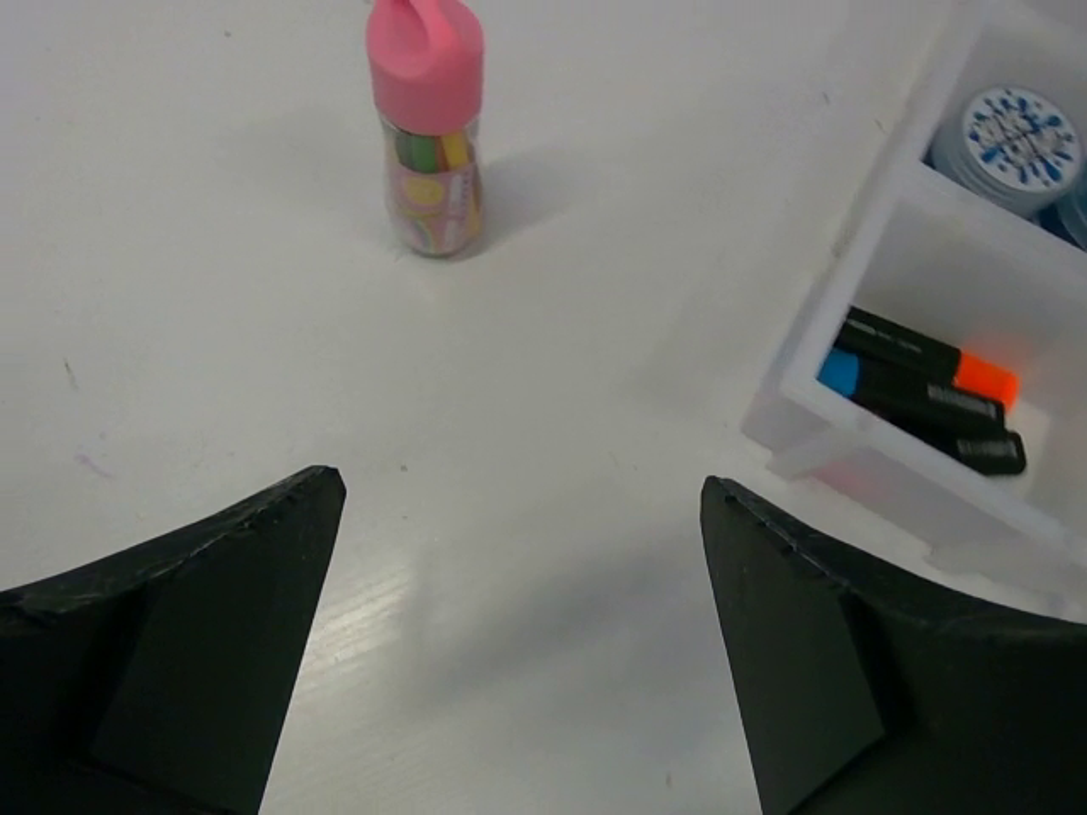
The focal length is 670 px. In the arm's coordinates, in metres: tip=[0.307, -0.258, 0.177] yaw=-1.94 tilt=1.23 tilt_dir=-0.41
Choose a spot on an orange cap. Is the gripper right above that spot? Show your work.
Orange cap: pixel (979, 377)
Going straight down, the gripper lands at: (485, 570)
Offset right in the image: about 0.243 m
Offset up in the image: about 0.097 m
Image right, in the arm's axes = (cos(yaw), sin(yaw)) = (cos(-1.94), sin(-1.94)) = (-0.361, -0.933)
Image up, in the arm's axes = (-sin(yaw), cos(yaw)) = (0.933, -0.361)
Move = offset right * image right + offset up * image up = 0.243 * (-0.361, -0.933) + 0.097 * (0.933, -0.361) = (0.003, -0.262) m
Goal = tip + move = (0.307, -0.258) + (0.003, -0.262) = (0.310, -0.520) m
Length of the move = sqrt(0.003^2 + (-0.262)^2) = 0.262 m
Lined up (within 0.02 m)? 0.262 >= 0.02, so no
